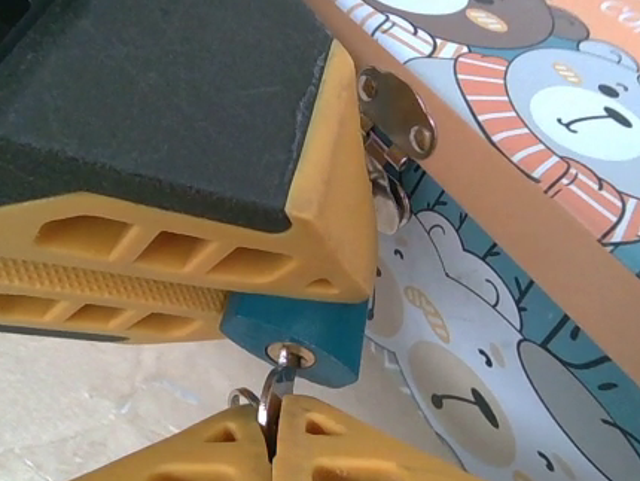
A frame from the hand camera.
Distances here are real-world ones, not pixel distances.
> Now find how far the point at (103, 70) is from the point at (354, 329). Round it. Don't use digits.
six centimetres
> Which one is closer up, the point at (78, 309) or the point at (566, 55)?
the point at (78, 309)
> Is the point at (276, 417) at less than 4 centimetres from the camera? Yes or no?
no
